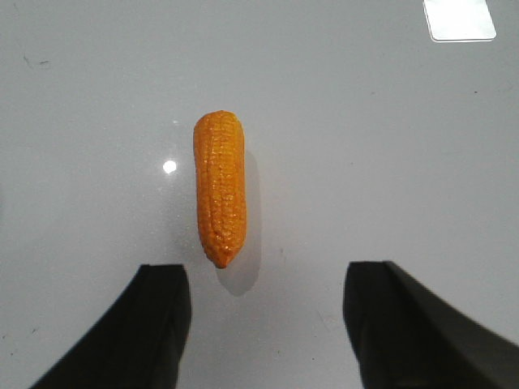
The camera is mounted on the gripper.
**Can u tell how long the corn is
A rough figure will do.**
Approximately 132 mm

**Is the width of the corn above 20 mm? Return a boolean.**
True

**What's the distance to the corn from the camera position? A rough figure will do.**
Approximately 325 mm

